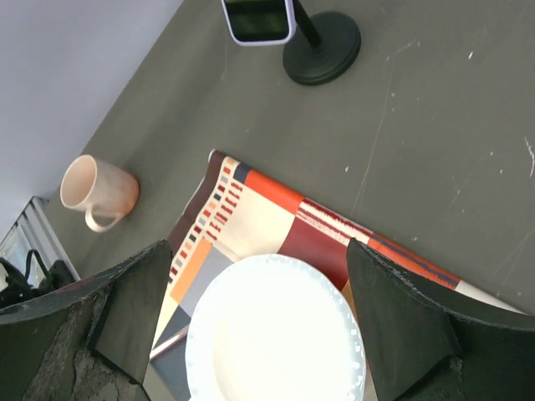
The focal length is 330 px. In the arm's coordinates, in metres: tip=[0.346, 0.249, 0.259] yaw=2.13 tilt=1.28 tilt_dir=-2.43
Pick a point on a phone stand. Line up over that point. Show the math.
Phone stand: pixel (323, 48)
Where the gripper would land: (362, 294)
Gap right in the picture ~ -0.014 m
Gap up in the picture ~ 0.325 m
Picture right, in the arm's axes = (cos(yaw), sin(yaw)) = (cos(2.13), sin(2.13)) = (-0.531, 0.848)
Picture up, in the arm's axes = (-sin(yaw), cos(yaw)) = (-0.848, -0.531)
Move = gap right * picture right + gap up * picture up = -0.014 * (-0.531, 0.848) + 0.325 * (-0.848, -0.531) = (-0.268, -0.184) m
Goal = tip + move = (0.346, 0.249) + (-0.268, -0.184) = (0.078, 0.065) m
Length of the move = sqrt((-0.268)**2 + (-0.184)**2) = 0.325 m
Already lined up (within 0.02 m)? 0.325 >= 0.02, so no
